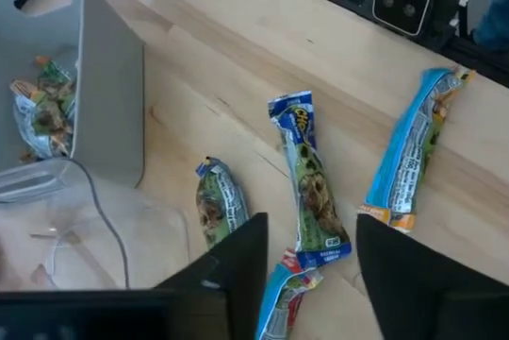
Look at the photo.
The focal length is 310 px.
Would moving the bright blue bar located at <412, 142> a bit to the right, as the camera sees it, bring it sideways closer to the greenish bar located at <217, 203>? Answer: no
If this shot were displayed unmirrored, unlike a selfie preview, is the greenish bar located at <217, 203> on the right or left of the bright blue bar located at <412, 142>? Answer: left
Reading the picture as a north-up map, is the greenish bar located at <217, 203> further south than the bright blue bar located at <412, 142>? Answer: yes
